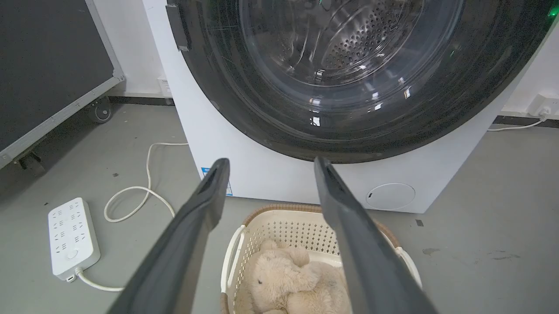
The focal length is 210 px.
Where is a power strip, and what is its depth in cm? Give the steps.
Pixel: (74, 247)
Opposite edges: (50, 245), (94, 234)
Apparent size = √((94 − 50)² + (245 − 234)²) = 45 px
Physical size ≈ 11.0 cm
Depth = focal length × physical size ÷ apparent size = 210 × 11.0 ÷ 45 = 51.3 cm
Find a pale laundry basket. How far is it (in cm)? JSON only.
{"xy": [290, 223], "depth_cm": 46.6}
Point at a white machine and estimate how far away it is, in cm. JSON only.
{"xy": [371, 84], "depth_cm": 38.0}
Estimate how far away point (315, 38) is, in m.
0.356
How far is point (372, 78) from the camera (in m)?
0.379
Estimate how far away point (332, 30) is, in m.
0.346
